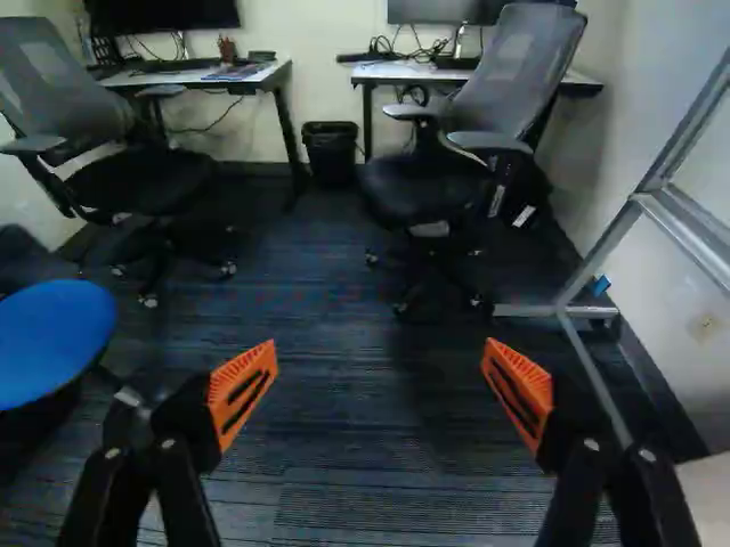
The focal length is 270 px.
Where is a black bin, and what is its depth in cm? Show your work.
Location: (332, 150)
Opposite edges: (307, 154), (355, 154)
Size in the image = 355 - 307 = 48 px
Real size: about 33.2 cm
Depth = focal length * real size / size in the image = 270 * 33.2 / 48 = 186.8 cm
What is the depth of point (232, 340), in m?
1.18
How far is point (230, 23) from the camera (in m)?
1.46
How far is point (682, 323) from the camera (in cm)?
90.3
